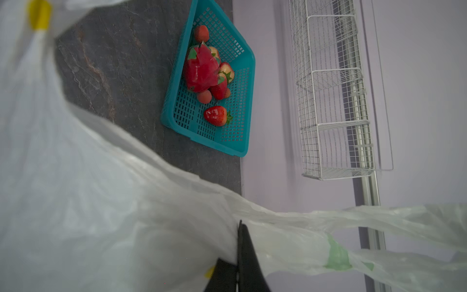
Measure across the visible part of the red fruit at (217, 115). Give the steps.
Real span ≈ 6.0 cm
Edge pixels: (212, 124), (223, 107)
Span in pixels = √((223 − 212)² + (124 − 107)²) = 20 px
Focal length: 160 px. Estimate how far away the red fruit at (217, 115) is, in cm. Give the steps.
Distance = focal length × real span / span in pixels = 160 × 6.0 / 20 = 48.0 cm
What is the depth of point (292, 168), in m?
0.541
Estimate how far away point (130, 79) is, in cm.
35.2
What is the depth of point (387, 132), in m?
0.396
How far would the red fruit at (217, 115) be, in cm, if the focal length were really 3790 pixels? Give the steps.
Distance = focal length × real span / span in pixels = 3790 × 6.0 / 20 = 1137.0 cm
